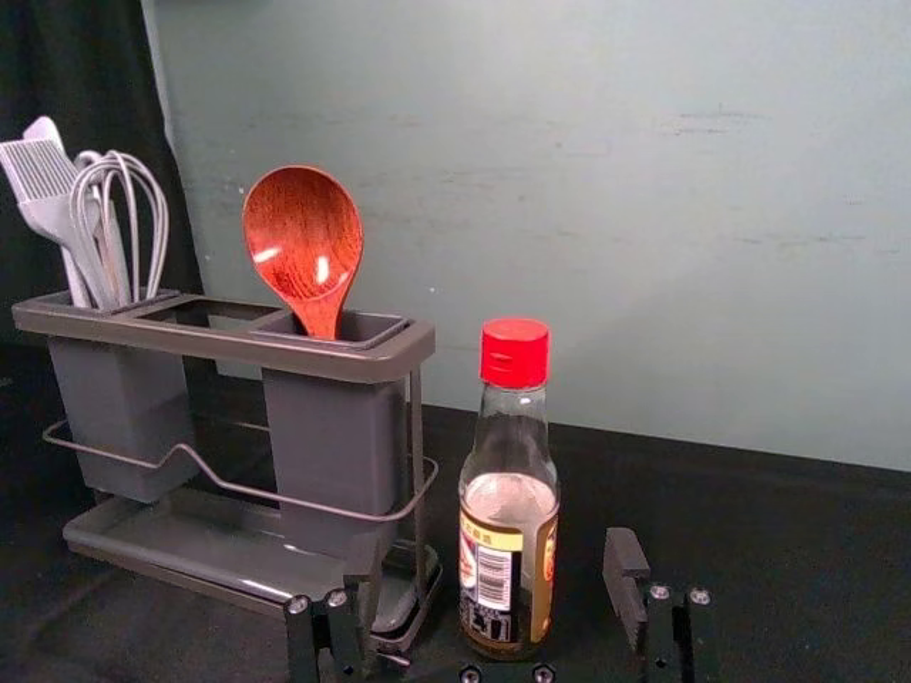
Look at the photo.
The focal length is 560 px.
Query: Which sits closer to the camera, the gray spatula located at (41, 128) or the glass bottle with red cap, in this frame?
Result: glass bottle with red cap
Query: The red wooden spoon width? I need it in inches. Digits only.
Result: 2.3
